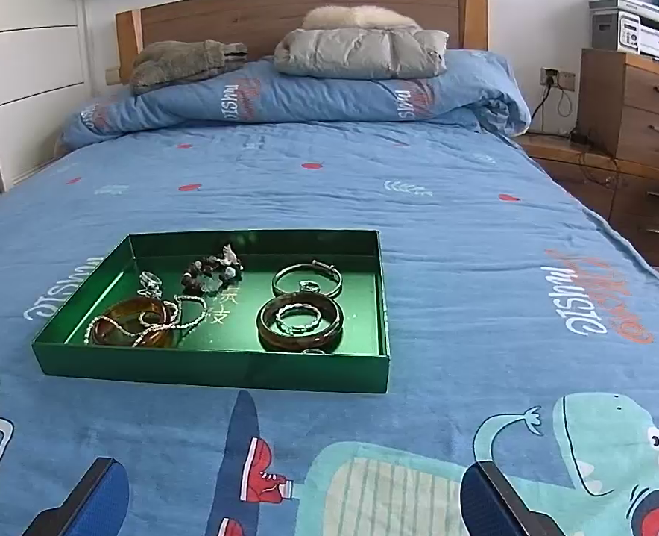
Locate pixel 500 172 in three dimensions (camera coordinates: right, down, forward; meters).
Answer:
(0.370, -0.214, 0.939)

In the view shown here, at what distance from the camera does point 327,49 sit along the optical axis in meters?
1.316

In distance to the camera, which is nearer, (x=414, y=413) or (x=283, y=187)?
(x=414, y=413)

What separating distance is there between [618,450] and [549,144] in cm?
157.6

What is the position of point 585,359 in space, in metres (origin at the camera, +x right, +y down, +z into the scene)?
(0.225, 0.071, 0.352)

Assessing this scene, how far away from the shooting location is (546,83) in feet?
5.705

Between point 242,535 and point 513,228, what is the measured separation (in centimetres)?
55.4

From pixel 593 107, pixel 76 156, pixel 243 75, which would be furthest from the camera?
pixel 593 107

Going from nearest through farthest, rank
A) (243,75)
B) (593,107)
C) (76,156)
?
1. (76,156)
2. (243,75)
3. (593,107)

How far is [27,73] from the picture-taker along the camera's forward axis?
143.1 centimetres

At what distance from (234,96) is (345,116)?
0.353 m

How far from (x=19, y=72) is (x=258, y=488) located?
1851 millimetres

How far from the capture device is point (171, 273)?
1.599ft

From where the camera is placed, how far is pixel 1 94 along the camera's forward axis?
4.260 ft

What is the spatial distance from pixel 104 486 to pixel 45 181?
46.39 inches

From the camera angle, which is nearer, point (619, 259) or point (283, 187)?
point (619, 259)

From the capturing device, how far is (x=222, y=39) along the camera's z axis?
5.670 feet

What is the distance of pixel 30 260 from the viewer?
0.562 metres

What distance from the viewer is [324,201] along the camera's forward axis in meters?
0.712

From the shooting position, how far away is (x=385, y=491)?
25.3 cm

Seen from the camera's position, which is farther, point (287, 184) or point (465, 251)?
point (287, 184)

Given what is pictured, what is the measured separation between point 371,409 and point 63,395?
24.9 centimetres

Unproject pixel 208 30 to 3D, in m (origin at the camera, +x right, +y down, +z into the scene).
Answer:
(-0.483, -1.022, 1.716)
